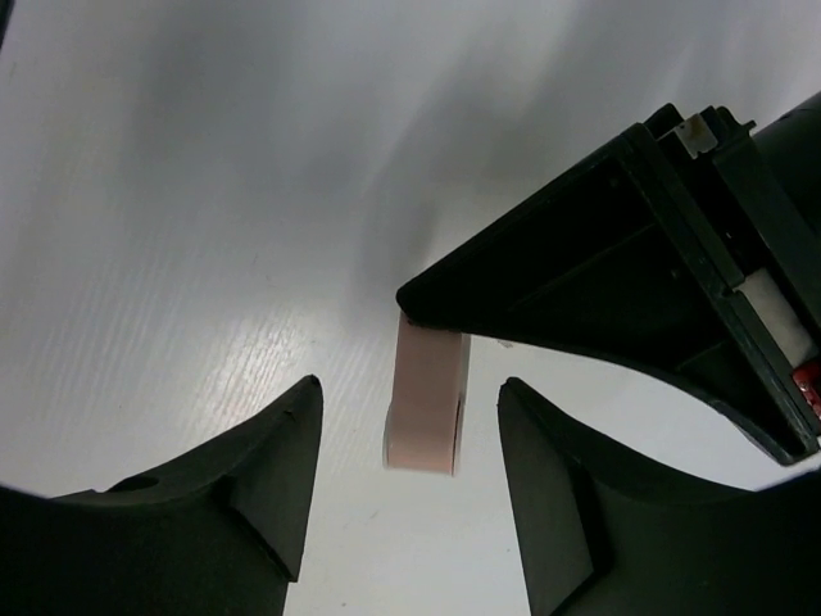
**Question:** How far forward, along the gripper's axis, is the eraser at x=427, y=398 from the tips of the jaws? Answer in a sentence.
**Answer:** To be level with the eraser at x=427, y=398, the gripper must still advance 7 millimeters.

